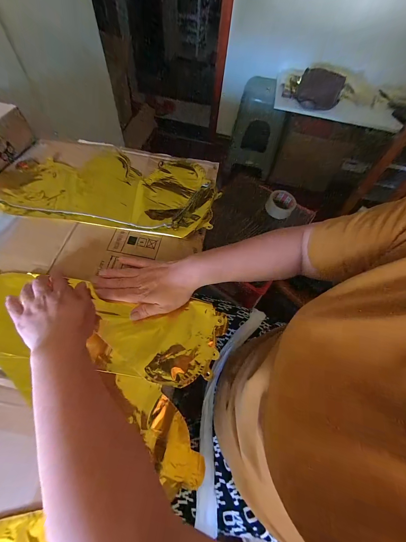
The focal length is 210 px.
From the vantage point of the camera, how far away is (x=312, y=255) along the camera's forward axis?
0.310m

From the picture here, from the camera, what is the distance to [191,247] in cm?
40.2

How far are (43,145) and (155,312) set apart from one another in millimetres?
520

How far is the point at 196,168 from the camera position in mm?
519

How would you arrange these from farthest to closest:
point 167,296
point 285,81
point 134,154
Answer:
point 285,81
point 134,154
point 167,296

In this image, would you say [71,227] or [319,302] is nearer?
[319,302]

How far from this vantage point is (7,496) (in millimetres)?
207

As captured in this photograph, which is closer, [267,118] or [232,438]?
[232,438]

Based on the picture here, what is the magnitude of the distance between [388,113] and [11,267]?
2.469 meters

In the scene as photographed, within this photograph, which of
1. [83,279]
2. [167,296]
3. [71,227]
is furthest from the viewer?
[71,227]

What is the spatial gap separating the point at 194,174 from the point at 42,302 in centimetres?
40.4

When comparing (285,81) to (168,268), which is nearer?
(168,268)

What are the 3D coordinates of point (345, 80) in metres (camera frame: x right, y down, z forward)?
(1.042, -1.399, 1.635)

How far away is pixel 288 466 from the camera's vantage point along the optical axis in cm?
17.4

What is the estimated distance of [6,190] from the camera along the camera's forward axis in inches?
16.69

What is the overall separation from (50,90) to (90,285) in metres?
0.749

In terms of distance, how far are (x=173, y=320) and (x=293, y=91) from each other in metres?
1.871

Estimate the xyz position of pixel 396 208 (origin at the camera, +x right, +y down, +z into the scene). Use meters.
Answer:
(0.192, -0.061, 0.217)

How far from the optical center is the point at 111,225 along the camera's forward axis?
1.329ft

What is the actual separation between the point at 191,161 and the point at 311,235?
1.209ft

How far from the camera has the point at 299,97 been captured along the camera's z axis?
1.594 m

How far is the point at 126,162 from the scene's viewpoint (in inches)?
20.21

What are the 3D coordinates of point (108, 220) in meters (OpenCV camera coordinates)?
(-0.187, -0.098, 0.410)
